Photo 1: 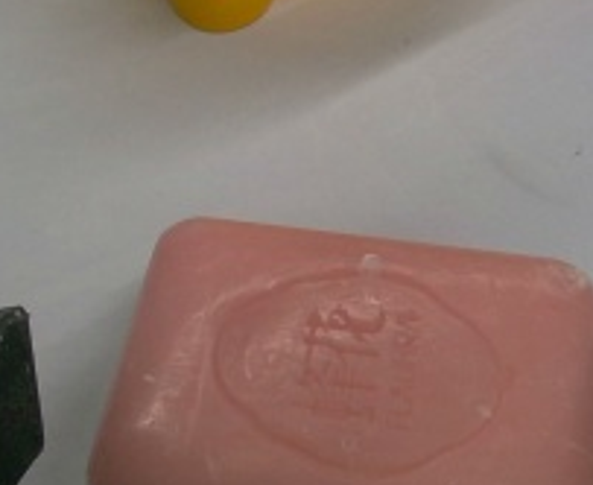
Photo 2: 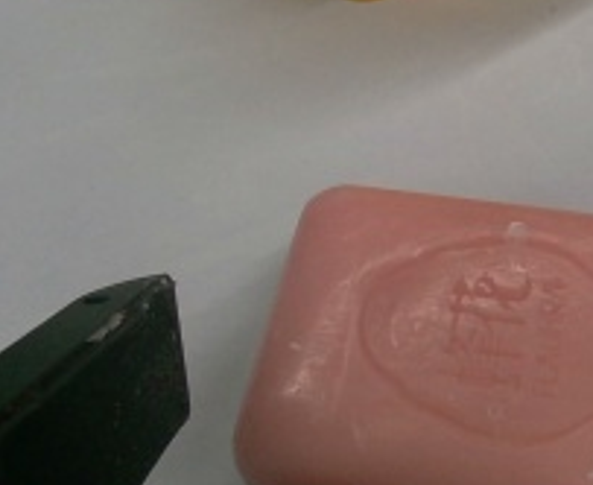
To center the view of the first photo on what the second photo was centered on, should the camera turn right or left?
Left.
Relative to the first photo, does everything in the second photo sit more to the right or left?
Right.
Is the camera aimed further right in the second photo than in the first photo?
No.
